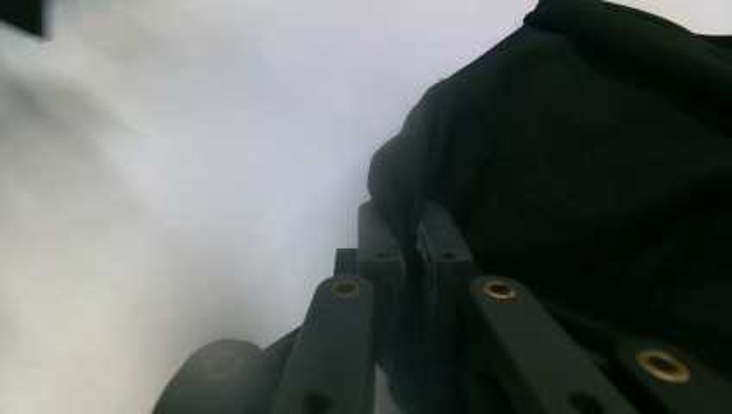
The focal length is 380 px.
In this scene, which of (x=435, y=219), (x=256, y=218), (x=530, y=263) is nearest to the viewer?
(x=435, y=219)

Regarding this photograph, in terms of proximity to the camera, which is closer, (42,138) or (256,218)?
(256,218)

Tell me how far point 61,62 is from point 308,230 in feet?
0.56

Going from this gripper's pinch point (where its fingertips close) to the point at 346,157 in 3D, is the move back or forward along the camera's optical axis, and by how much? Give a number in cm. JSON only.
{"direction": "forward", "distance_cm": 3.7}

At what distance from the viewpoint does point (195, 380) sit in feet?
0.17

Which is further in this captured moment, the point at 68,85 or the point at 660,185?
the point at 68,85

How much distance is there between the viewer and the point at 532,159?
143 mm

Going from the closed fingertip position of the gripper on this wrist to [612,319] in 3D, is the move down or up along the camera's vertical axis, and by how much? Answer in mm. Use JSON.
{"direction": "down", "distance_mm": 25}

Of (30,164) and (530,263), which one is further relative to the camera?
(30,164)

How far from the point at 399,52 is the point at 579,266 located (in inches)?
4.86

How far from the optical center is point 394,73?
173 millimetres

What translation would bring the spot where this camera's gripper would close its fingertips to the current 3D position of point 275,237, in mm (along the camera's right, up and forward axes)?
(-41, -4, 21)

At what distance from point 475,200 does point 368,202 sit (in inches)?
1.58

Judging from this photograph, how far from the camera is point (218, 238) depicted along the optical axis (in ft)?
0.44

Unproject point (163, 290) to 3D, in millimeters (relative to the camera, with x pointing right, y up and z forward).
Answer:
(-68, -28, 126)

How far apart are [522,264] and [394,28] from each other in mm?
136

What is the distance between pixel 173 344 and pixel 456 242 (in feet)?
0.31

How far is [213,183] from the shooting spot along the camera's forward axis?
147 mm

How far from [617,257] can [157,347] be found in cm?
14.5

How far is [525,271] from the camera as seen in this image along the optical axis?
4.55 inches

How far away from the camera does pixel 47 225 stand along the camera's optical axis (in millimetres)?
142

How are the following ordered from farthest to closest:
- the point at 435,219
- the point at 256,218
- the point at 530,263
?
1. the point at 256,218
2. the point at 530,263
3. the point at 435,219

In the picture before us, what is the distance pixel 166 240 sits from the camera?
13.5 cm

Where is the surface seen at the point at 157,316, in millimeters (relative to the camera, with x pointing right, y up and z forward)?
(-67, -36, 121)

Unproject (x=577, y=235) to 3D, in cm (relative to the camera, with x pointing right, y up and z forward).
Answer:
(6.7, -0.9, 11.8)

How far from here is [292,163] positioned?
0.15 m

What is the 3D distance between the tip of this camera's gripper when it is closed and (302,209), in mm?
41
